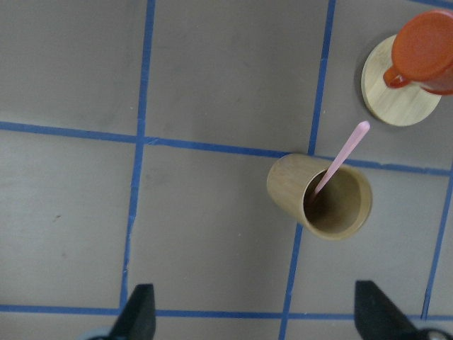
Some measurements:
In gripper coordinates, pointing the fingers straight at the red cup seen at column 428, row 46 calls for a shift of 17.8 centimetres to the right and 15.7 centimetres up.
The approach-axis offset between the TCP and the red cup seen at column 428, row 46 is 16.9 centimetres.
